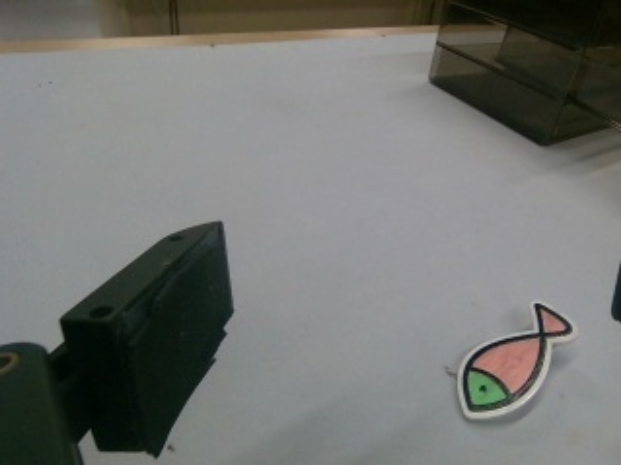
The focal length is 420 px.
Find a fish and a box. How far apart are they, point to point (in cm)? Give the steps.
Fish: pixel (514, 357), depth ≈ 14.9 cm
Box: pixel (586, 67), depth ≈ 27.5 cm
Gap in the image plane ≈ 17.7 cm
Depth gap = 27.5 - 14.9 = 12.6 cm
Straight-line distance = sqrt(gap in the image plane^2 + depth gap^2) = sqrt(17.7^2 + 12.6^2) = 21.7 cm
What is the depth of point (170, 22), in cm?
127.5
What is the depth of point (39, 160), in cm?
20.9
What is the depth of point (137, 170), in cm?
21.5
